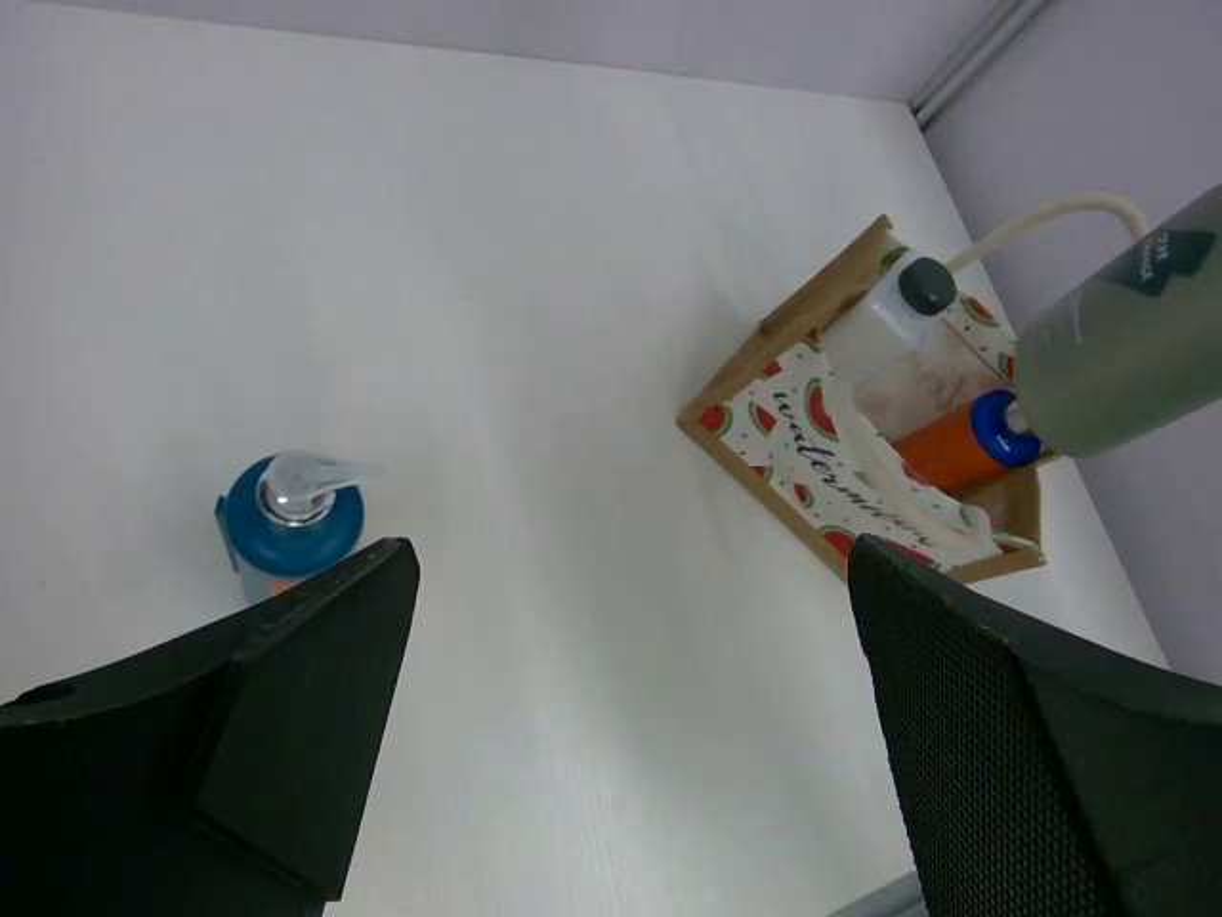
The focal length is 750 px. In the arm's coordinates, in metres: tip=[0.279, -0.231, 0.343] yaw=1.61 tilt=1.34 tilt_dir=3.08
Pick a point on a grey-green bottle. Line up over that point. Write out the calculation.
Grey-green bottle: pixel (1121, 354)
Going straight down, the gripper lands at: (407, 722)
Error right in the picture ≈ 0.274 m
Error up in the picture ≈ 0.148 m
Picture right, in the arm's axes = (cos(yaw), sin(yaw)) = (cos(1.61), sin(1.61)) = (-0.039, 0.999)
Picture up, in the arm's axes = (-sin(yaw), cos(yaw)) = (-0.999, -0.039)
Move = error right × picture right + error up × picture up = 0.274 × (-0.039, 0.999) + 0.148 × (-0.999, -0.039) = (-0.159, 0.268) m
New position = tip + move = (0.279, -0.231) + (-0.159, 0.268) = (0.120, 0.037) m
Length of the move = √((-0.159)² + 0.268²) = 0.312 m
Lined up before the move (within 0.02 m)? 0.312 ≥ 0.02, so no
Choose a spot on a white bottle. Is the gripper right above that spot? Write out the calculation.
White bottle: pixel (884, 329)
Going straight down, the gripper lands at: (407, 722)
Error right in the picture ≈ 0.240 m
Error up in the picture ≈ 0.226 m
Picture right, in the arm's axes = (cos(yaw), sin(yaw)) = (cos(1.61), sin(1.61)) = (-0.039, 0.999)
Picture up, in the arm's axes = (-sin(yaw), cos(yaw)) = (-0.999, -0.039)
Move = error right × picture right + error up × picture up = 0.240 × (-0.039, 0.999) + 0.226 × (-0.999, -0.039) = (-0.235, 0.231) m
New position = tip + move = (0.279, -0.231) + (-0.235, 0.231) = (0.044, 0.000) m
Length of the move = √((-0.235)² + 0.231²) = 0.330 m
Lined up (within 0.02 m)? 0.330 ≥ 0.02, so no
